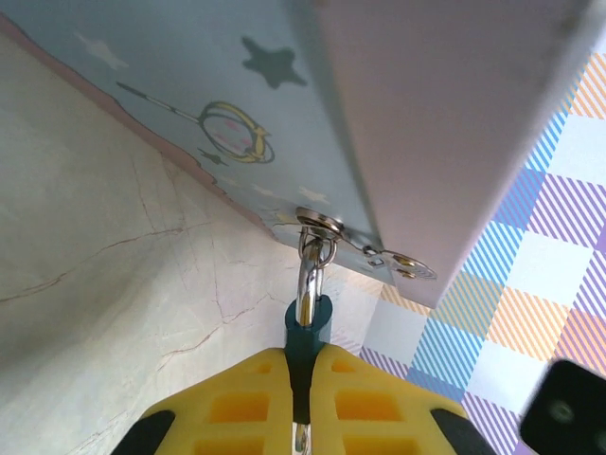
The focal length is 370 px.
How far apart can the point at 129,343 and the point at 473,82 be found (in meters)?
0.105

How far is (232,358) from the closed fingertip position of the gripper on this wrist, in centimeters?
8.6

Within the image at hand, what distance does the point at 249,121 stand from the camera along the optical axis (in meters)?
0.063

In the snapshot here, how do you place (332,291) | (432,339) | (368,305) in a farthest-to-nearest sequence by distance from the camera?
(432,339) → (368,305) → (332,291)

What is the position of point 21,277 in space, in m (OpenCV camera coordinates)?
(-0.054, 0.009, 0.071)

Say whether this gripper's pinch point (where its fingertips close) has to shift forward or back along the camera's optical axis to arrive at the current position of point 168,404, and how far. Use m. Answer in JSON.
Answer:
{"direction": "back", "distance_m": 0.028}

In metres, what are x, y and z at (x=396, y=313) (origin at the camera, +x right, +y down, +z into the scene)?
(0.164, 0.141, 0.619)

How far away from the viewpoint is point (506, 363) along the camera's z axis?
1.826ft

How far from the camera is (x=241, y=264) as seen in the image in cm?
14.9

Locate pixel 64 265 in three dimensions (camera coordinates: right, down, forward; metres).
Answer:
(-0.050, 0.008, 0.079)

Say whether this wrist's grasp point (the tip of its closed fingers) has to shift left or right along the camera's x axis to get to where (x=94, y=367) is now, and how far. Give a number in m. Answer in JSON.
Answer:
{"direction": "left", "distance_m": 0.054}

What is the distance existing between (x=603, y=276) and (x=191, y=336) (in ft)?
1.972

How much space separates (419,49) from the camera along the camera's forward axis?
0.037 metres

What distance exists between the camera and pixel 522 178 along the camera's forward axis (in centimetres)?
55.4

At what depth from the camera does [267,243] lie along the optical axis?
16.4 cm

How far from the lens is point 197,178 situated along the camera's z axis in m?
0.106

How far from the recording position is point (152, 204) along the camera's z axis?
0.096 m

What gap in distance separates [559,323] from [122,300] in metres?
0.619

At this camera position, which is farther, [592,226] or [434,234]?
[592,226]

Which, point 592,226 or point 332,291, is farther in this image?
point 592,226

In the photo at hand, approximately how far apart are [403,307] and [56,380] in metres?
0.585

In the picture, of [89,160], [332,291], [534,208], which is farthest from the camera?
[534,208]

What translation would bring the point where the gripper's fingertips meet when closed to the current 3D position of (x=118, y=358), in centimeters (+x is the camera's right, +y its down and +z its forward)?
(-5.1, 0.1, 1.0)

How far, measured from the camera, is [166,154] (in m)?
0.093

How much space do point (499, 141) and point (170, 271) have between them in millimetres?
94

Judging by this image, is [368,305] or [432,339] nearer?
[368,305]

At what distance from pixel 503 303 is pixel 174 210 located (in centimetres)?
58.4
